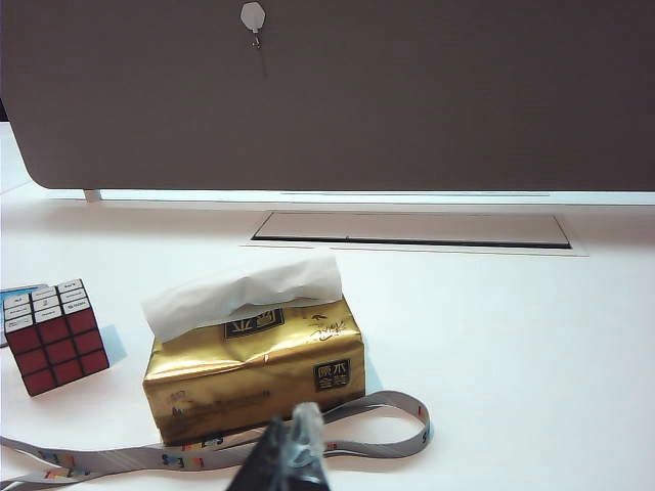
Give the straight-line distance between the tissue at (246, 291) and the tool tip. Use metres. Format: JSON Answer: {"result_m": 0.216}
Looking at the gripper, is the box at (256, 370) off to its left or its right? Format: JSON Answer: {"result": "left"}
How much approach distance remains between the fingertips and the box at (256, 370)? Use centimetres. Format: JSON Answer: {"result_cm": 13.8}
